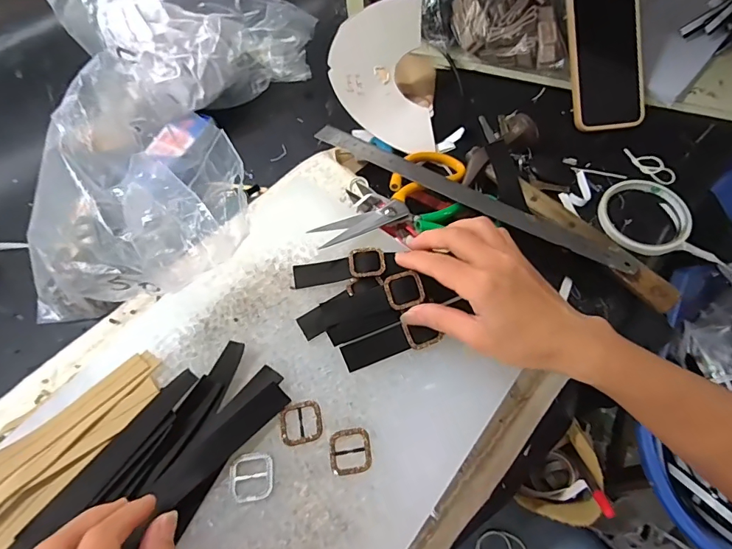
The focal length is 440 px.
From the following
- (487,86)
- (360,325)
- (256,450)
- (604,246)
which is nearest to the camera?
(256,450)

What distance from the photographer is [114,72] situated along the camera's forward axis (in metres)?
0.45

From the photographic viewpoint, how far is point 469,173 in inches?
17.11

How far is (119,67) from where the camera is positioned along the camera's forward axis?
441mm

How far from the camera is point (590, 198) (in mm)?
431

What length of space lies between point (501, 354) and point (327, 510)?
0.15 m

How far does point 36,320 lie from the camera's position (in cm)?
41.6

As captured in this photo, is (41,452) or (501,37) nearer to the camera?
(41,452)

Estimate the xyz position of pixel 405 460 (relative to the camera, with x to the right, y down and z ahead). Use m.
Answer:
(0.029, 0.129, 0.303)

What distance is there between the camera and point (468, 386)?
31.5 centimetres

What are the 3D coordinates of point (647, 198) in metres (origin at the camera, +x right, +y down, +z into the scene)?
(0.295, -0.079, 0.432)

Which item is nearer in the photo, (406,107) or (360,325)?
(360,325)

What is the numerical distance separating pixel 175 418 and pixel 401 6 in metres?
0.42

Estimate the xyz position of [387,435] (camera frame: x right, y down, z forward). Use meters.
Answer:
(0.016, 0.113, 0.309)

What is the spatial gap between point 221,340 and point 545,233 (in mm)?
293

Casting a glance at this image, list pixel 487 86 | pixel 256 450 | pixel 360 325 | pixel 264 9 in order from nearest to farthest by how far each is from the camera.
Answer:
pixel 256 450
pixel 360 325
pixel 264 9
pixel 487 86

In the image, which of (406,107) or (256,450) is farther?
(406,107)

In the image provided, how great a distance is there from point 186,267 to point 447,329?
0.19 m

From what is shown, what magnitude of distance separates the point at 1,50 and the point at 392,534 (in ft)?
1.88

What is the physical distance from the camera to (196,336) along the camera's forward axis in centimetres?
35.0

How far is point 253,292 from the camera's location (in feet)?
1.20

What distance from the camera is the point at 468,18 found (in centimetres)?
47.8

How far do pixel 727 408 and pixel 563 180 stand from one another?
26.2 cm
